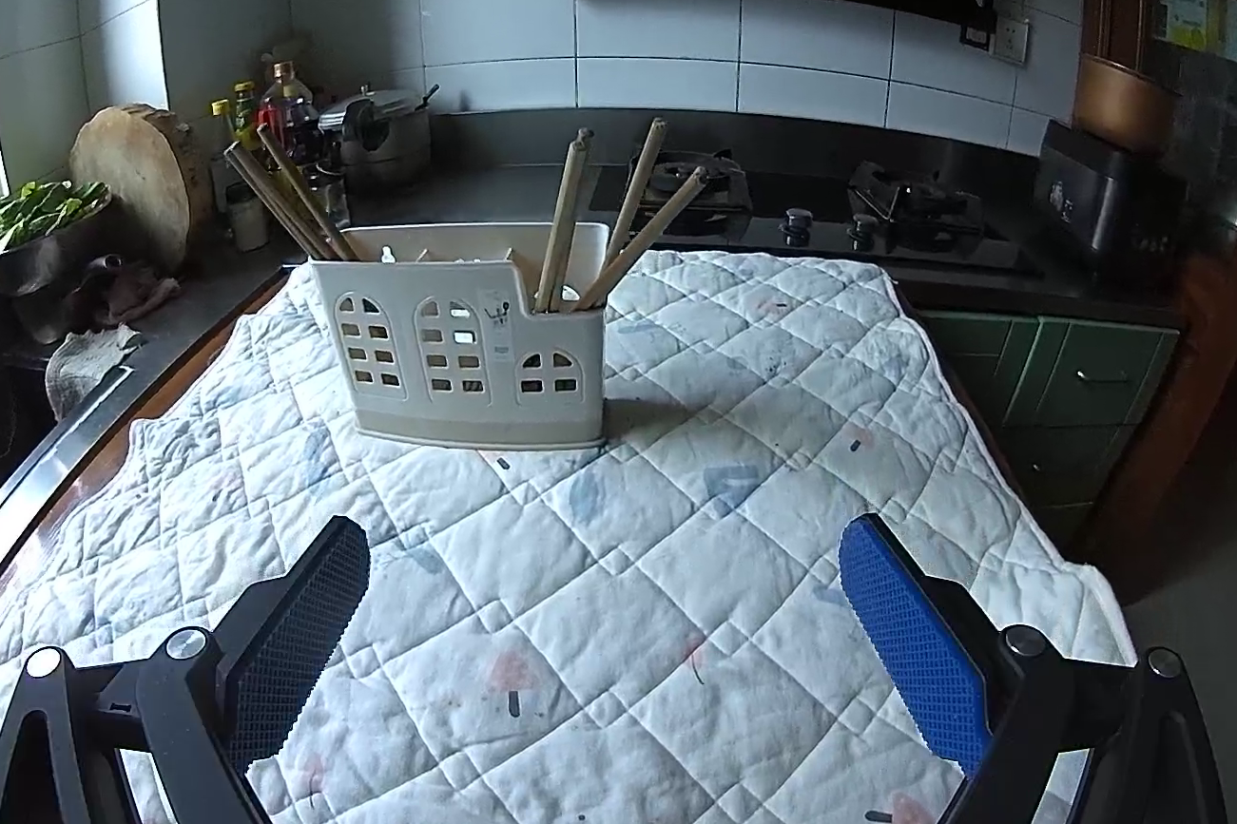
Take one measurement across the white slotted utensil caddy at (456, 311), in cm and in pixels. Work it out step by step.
Physical span ≈ 15.7 cm
Opposite edges: (455, 225), (459, 447)
Apparent span = √((459 - 455)² + (447 - 225)²) = 222 px
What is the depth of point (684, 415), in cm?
43.9
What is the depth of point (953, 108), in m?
1.026
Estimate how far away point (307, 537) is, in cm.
33.0
